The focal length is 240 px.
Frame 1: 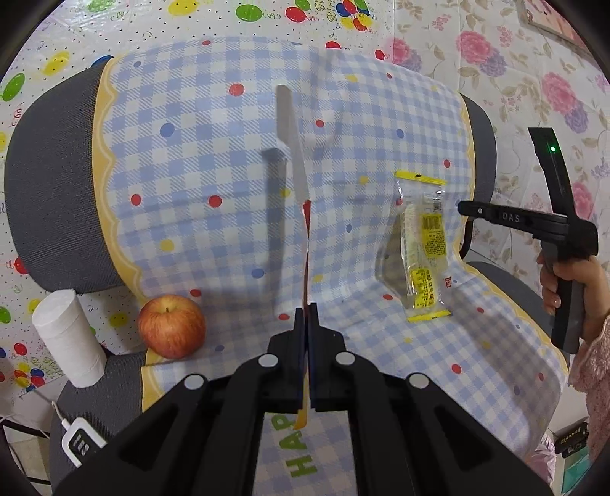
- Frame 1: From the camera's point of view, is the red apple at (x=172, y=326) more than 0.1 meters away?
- Yep.
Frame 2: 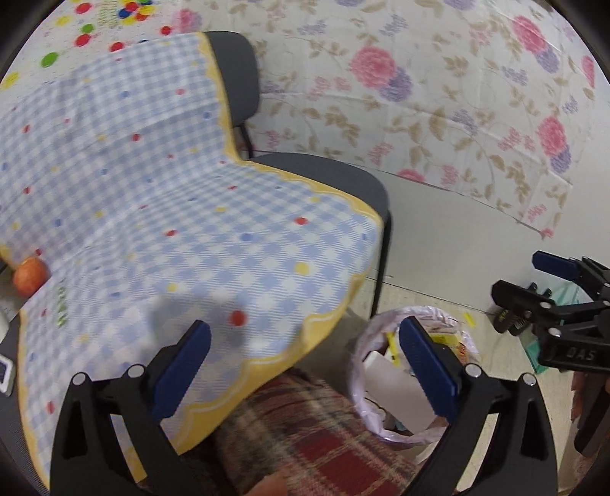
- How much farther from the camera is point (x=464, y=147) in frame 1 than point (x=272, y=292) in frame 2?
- 0.10 meters.
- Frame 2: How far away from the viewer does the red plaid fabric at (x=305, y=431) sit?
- 0.15 meters.
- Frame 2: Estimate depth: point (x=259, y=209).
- 0.32 meters.
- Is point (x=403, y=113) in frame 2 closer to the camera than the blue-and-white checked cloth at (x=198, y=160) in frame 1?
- Nope.
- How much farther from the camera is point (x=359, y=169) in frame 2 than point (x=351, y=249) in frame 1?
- 0.09 meters.
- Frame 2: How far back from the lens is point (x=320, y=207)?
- 0.32 meters.
